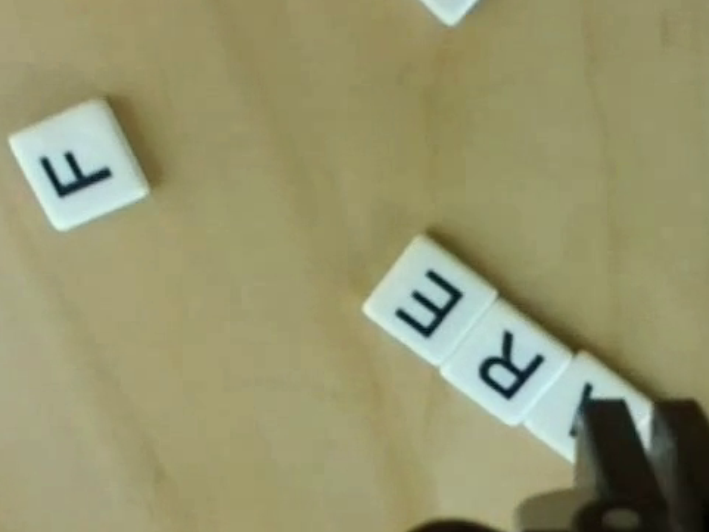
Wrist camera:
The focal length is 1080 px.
Estimate the distance between the camera and the spot at (221, 344). 20.8cm
Can you tell how far the spot at (633, 487) is from the camera? 13.5cm
How far does the spot at (381, 355) lie from the point of view of this shot? 20.4cm
What is the distance between the camera and the spot at (187, 407)? 21.2cm
Does the spot at (223, 62) lie beyond 39cm of the camera? No
Depth estimate for the spot at (518, 485), please. 20.7cm
Taking 35cm as the threshold, is the spot at (425, 136) beyond it from the camera? No
